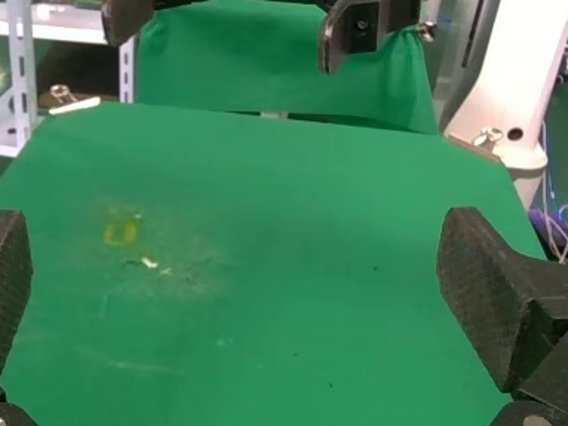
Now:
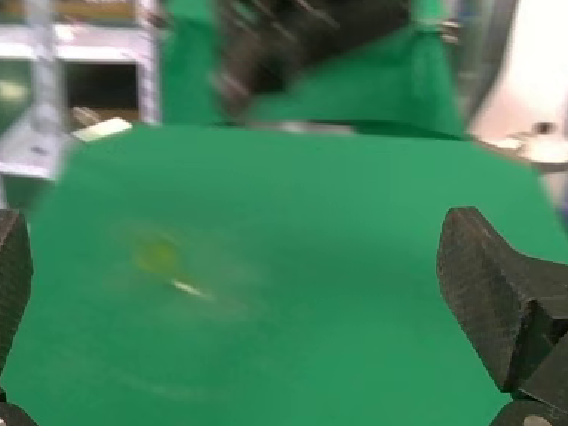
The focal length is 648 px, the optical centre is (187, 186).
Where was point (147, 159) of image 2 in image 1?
[120, 136]
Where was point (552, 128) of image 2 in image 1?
[522, 135]
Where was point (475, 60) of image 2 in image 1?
[451, 65]
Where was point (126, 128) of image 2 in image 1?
[99, 103]
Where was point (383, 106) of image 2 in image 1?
[360, 102]
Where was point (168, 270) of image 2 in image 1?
[137, 248]
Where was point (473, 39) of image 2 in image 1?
[451, 45]
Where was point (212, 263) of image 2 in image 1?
[182, 242]
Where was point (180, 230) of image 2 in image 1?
[151, 209]
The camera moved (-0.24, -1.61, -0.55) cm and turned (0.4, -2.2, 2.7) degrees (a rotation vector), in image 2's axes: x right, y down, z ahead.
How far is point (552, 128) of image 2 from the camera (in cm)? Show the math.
Match in image 1: (522, 135)
Lens distortion: small
With the camera's turn undone = (522, 135) rotated by (-0.4, 2.2, -2.7) degrees = (551, 122)
Parallax in y = 122 - 128 = -6 px, too small to triangulate
Depth by eye ≈ 166.1 cm
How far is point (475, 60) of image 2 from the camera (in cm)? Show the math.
Match in image 1: (451, 65)
Lens distortion: small
With the camera's turn undone = (451, 65) rotated by (-0.4, 2.2, -2.7) degrees = (474, 55)
Parallax in y = 55 - 60 = -5 px, too small to triangulate
Depth by eye ≈ 178.1 cm
